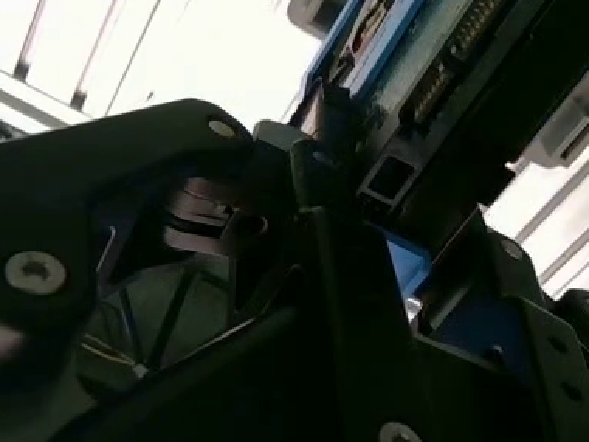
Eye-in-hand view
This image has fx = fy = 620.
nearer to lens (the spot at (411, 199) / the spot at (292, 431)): The spot at (292, 431)
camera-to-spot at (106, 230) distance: 9.3 cm
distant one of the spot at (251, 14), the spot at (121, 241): The spot at (251, 14)
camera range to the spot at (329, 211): 9.7 cm
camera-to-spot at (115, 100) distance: 42.3 cm
